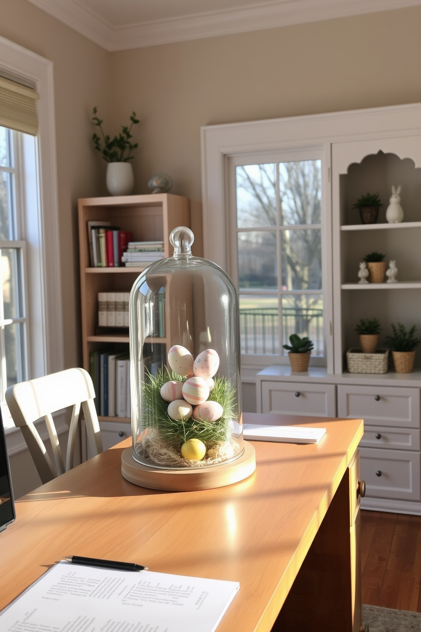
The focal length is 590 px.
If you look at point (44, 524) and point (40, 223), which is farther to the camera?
point (40, 223)

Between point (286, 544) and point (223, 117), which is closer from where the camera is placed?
point (286, 544)

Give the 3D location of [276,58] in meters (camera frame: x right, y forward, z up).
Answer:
(0.38, 3.42, 1.49)

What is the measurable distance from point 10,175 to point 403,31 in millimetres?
2226

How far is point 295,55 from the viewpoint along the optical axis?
3.38 meters

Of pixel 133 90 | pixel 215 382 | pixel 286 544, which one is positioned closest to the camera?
pixel 286 544

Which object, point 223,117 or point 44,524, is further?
point 223,117

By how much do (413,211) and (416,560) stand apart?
1.83 meters

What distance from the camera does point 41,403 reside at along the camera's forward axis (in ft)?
5.92

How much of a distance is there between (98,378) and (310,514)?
247 cm

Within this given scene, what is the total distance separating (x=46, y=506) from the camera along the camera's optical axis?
1.33 m

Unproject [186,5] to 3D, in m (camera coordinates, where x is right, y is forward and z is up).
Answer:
(-0.13, 3.37, 1.77)

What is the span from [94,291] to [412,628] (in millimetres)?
2396

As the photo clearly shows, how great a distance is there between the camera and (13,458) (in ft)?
9.61

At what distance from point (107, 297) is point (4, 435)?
2541mm

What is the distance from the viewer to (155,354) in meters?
1.61

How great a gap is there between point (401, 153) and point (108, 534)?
2.64 metres

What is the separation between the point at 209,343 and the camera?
1.60m

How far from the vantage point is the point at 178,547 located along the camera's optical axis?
3.67ft

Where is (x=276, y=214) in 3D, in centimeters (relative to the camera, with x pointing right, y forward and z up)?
(39, 356, 61)

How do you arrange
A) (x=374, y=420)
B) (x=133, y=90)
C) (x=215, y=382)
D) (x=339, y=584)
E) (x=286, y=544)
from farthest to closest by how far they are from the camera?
(x=133, y=90) > (x=374, y=420) > (x=339, y=584) > (x=215, y=382) > (x=286, y=544)

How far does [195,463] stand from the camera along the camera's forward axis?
56.4 inches

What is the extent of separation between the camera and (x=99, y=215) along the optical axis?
143 inches
